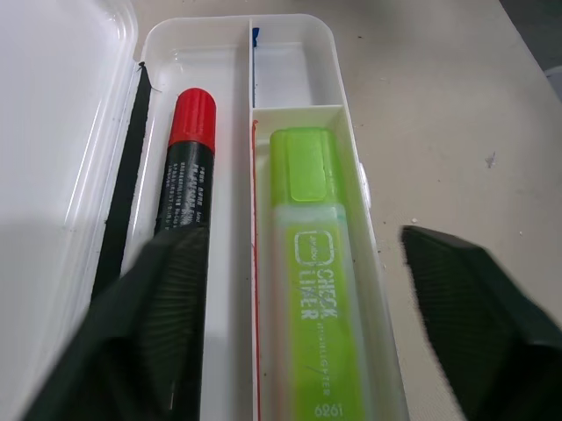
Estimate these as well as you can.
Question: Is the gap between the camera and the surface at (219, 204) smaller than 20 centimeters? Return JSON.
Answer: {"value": true}

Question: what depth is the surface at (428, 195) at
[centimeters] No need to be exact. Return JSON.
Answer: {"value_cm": 15}

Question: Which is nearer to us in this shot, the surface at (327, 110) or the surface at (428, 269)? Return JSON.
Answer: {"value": "surface at (428, 269)"}

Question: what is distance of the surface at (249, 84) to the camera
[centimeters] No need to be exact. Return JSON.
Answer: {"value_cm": 16}

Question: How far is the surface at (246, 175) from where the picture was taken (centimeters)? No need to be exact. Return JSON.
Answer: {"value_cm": 14}

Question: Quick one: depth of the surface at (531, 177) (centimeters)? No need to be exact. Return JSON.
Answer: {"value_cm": 15}

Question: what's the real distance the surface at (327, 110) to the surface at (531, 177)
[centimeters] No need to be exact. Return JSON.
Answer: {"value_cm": 10}

